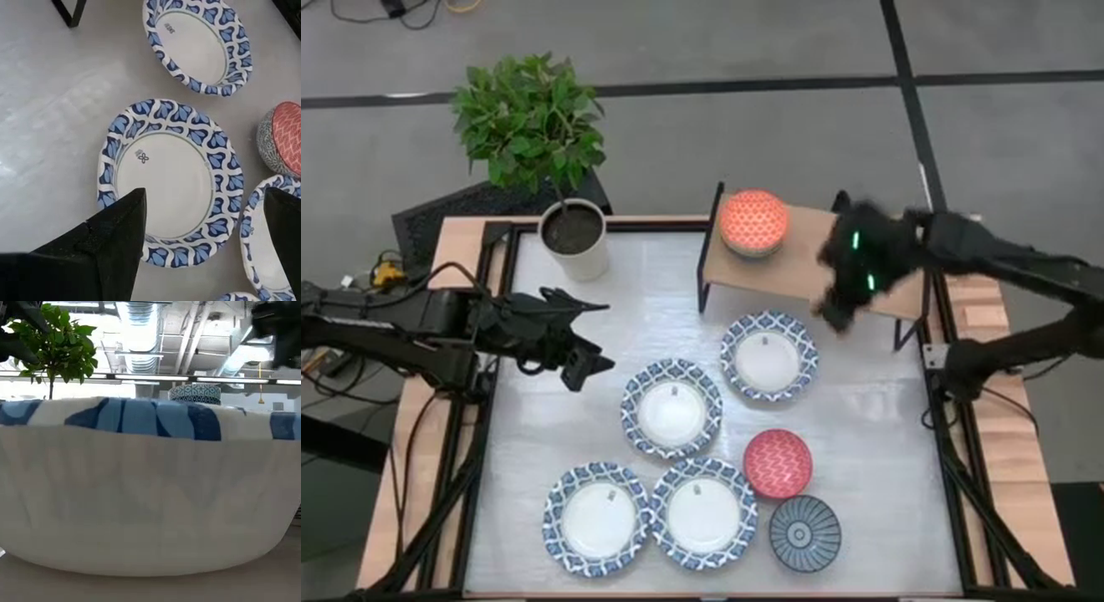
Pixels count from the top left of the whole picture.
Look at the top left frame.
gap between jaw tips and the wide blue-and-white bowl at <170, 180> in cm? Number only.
23

